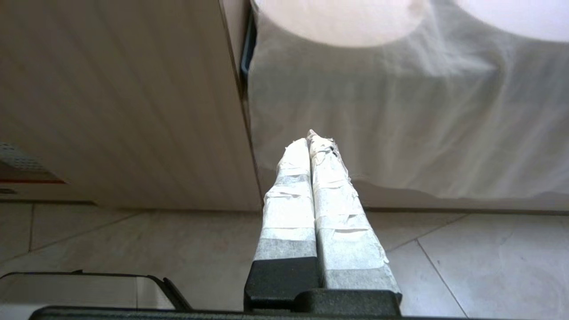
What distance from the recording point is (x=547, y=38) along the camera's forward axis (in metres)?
0.331

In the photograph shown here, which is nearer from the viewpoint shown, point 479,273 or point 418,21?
point 418,21

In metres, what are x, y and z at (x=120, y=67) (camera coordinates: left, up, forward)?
(0.189, 0.109, 0.322)

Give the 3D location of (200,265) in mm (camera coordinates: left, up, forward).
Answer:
(202, -245, 677)

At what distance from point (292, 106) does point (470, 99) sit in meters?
0.239

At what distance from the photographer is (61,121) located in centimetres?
41.5

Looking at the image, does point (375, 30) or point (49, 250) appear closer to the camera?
point (375, 30)

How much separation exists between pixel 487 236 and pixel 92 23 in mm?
870

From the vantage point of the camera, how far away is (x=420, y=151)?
1.511 ft

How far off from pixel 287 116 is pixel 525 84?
0.313m

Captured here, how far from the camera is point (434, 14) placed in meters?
0.372

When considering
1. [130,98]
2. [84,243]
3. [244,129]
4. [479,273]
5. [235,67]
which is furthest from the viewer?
[84,243]

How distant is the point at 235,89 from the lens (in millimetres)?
354

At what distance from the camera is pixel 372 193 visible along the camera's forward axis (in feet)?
2.055

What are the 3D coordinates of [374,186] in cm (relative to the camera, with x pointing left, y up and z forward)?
(-18.8, -5.1, 59.3)

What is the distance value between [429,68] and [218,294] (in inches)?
23.90

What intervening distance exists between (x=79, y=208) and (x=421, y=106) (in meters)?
0.858

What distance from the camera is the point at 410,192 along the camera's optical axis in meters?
0.614

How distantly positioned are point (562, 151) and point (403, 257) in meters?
0.372

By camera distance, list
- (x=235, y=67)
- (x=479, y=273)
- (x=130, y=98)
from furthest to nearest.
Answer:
(x=479, y=273) > (x=130, y=98) > (x=235, y=67)

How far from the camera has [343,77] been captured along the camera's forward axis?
35.1 centimetres

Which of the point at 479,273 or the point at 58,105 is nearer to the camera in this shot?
the point at 58,105

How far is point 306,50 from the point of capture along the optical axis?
0.337 metres
